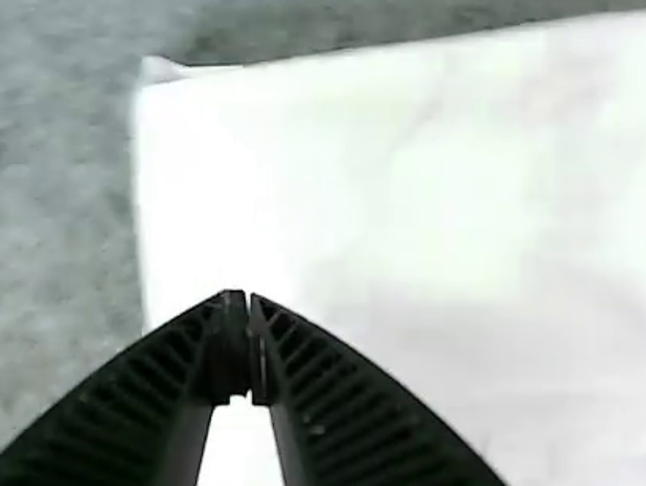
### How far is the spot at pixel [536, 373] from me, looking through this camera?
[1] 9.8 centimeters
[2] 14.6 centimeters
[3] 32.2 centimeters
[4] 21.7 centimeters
4

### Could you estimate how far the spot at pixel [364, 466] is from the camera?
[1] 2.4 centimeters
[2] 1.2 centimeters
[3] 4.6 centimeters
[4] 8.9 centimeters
4

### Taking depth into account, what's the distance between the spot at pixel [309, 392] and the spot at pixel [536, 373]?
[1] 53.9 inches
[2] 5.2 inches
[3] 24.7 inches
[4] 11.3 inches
2

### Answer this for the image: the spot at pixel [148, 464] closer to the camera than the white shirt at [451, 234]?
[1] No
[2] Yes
2

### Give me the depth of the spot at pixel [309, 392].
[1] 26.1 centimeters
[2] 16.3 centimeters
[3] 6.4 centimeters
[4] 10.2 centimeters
4

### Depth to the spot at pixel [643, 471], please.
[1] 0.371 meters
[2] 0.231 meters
2

